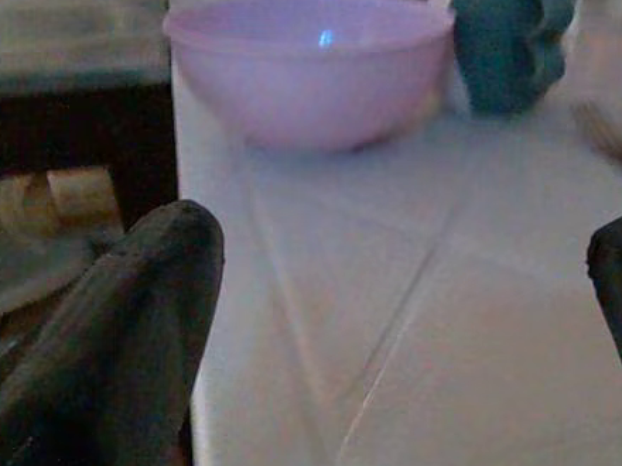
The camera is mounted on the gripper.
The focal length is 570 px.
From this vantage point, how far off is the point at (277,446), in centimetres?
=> 14.6 cm
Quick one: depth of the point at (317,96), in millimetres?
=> 245 mm
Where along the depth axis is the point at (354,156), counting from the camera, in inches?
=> 10.9 in
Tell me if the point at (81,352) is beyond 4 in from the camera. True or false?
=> false
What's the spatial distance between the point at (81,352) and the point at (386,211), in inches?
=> 7.1 in
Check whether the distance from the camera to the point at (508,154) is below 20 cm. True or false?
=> false
